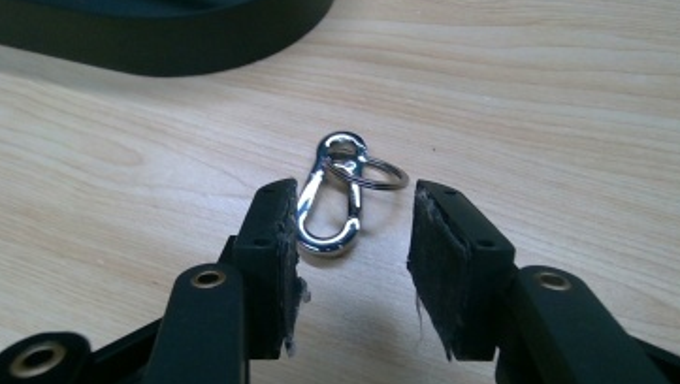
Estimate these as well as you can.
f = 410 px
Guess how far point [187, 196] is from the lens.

14.3 cm

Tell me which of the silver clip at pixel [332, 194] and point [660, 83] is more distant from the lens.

point [660, 83]

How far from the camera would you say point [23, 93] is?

16.8 cm

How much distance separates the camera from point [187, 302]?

6.2 cm

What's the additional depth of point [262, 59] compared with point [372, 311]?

6.0 cm

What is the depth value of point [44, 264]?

12.7 cm

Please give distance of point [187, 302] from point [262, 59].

14.4 cm

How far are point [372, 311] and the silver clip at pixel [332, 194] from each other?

4.4 cm

